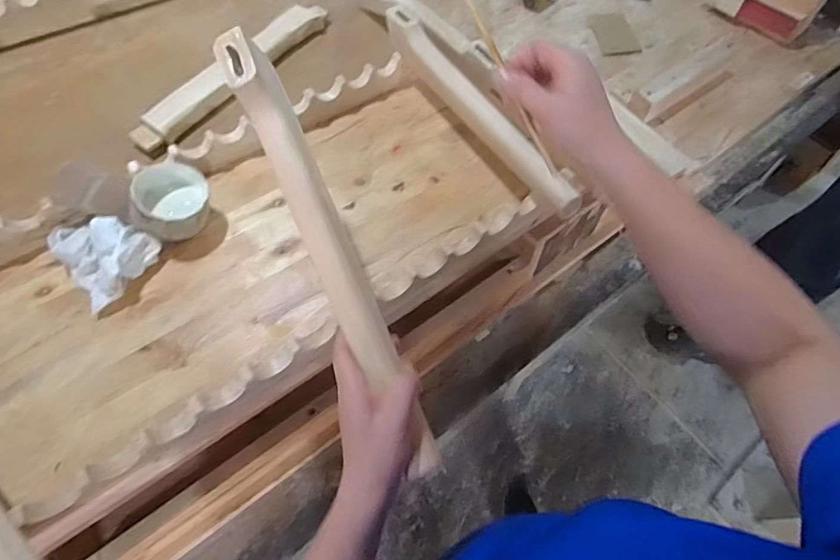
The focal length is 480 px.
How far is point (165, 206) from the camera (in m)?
0.546
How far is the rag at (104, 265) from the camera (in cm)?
56.9
